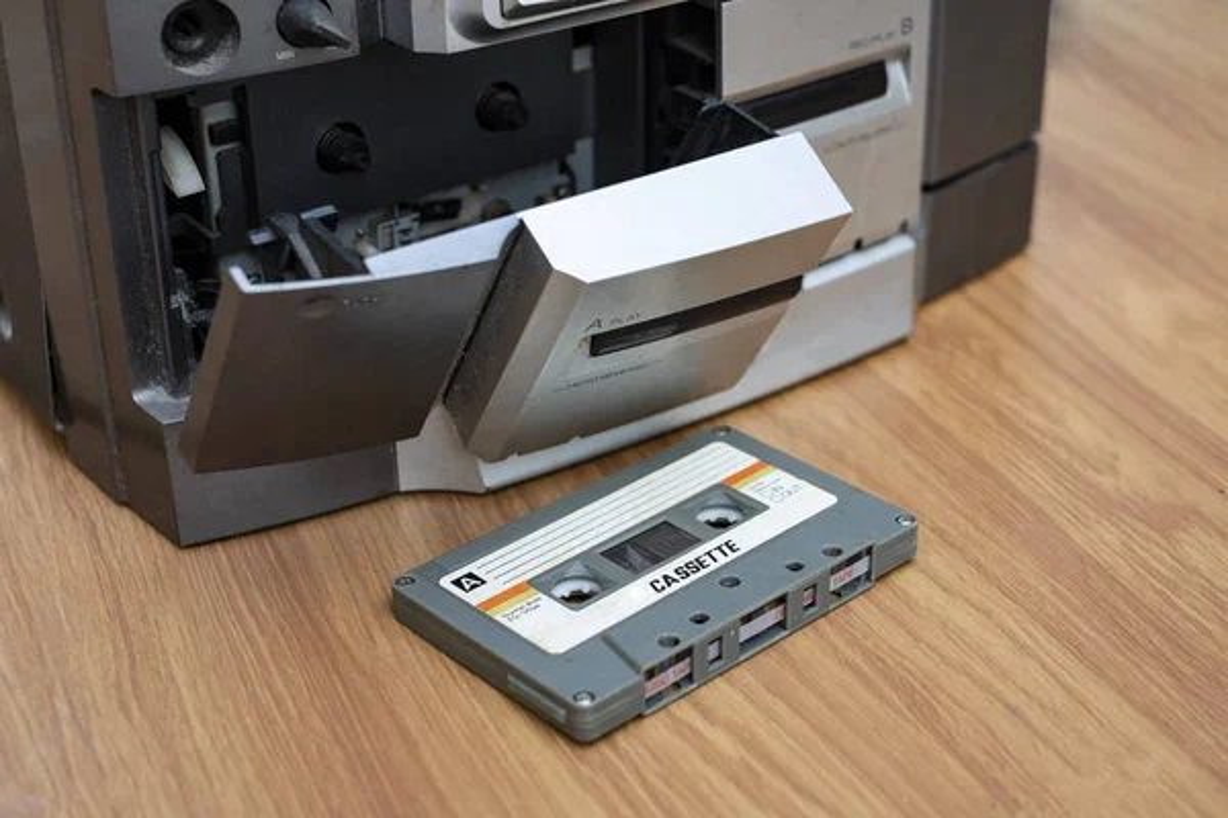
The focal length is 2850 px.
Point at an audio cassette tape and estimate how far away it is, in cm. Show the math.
Location: (651, 579)
Edge pixels: (422, 637), (901, 510)
Size in the image = √((901 - 422)² + (637 - 510)²) = 496 px
Physical size ≈ 10.9 cm
Distance from the camera = focal length × physical size / size in the image = 2850 × 10.9 / 496 = 62.6 cm
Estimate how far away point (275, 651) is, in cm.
61.9
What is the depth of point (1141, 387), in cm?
71.6
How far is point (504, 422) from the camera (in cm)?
64.1
